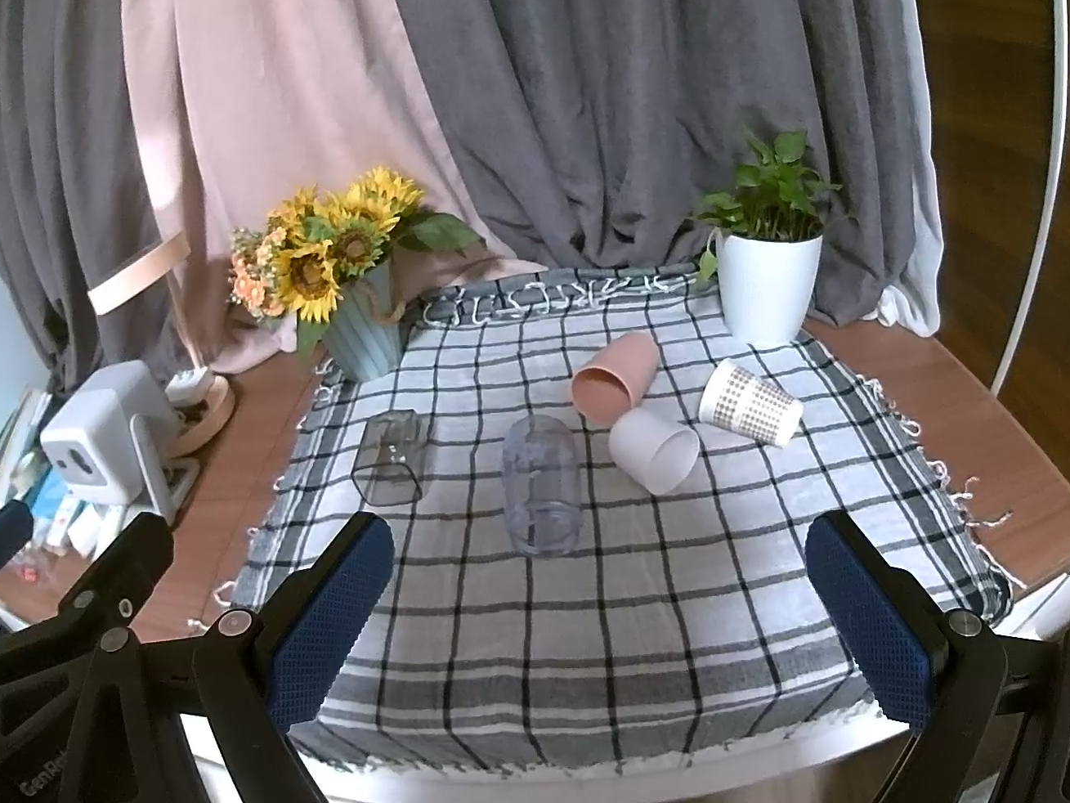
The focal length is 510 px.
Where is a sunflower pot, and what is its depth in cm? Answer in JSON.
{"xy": [363, 332], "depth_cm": 61.7}
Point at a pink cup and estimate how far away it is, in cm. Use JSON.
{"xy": [615, 376], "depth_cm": 56.3}
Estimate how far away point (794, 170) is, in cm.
50.7
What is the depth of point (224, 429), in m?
0.600
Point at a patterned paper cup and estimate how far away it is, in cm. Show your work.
Location: (749, 401)
Endpoints: (704, 387), (801, 423)
Size in pixels = √((801 - 704)² + (423 - 387)²) = 103 px
Physical size ≈ 10.4 cm
Distance from the camera = focal length · physical size / size in pixels = 510 · 10.4 / 103 = 51.5 cm
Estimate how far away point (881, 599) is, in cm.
7.1
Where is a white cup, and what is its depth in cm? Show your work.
Location: (655, 454)
Endpoints: (618, 420), (688, 475)
Size in pixels = √((688 - 618)² + (475 - 420)²) = 89 px
Physical size ≈ 8.6 cm
Distance from the camera = focal length · physical size / size in pixels = 510 · 8.6 / 89 = 49.3 cm
